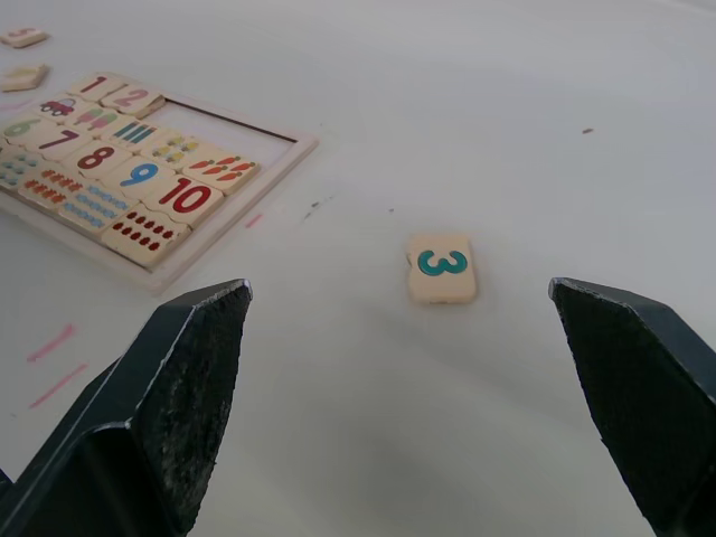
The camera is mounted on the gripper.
front-most of the point at (121, 204), the point at (633, 408):
the point at (633, 408)
the point at (385, 216) distance from viewpoint:
8.4 inches
the point at (614, 396) camera range:
3.1 inches
depth offset the point at (169, 172) relative to the point at (415, 379):
3.1 inches
measured distance the point at (385, 216) to the point at (415, 379):
3.4 inches
